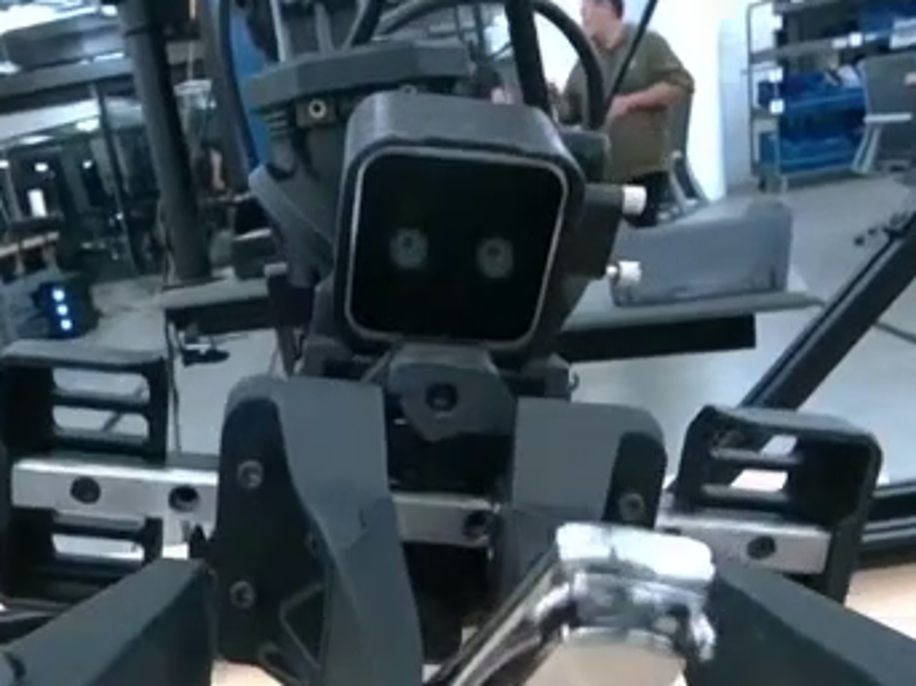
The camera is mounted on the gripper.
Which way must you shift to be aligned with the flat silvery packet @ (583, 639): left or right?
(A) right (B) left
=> (A) right
